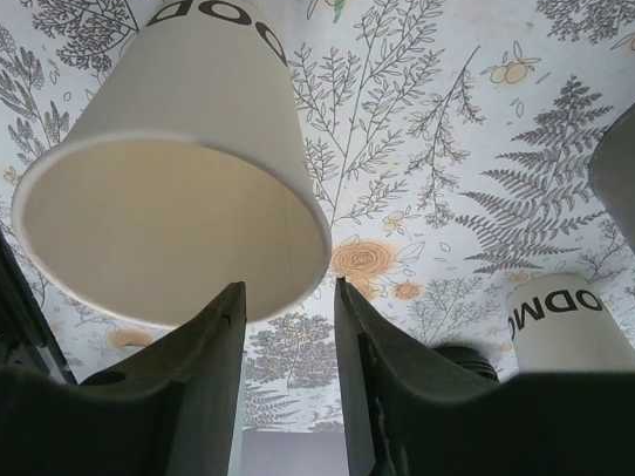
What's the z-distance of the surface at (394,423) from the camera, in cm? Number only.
6.4
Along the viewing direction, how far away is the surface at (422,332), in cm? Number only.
40.5
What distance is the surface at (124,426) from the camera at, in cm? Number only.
4.7
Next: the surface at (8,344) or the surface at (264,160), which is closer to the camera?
surface at (264,160)
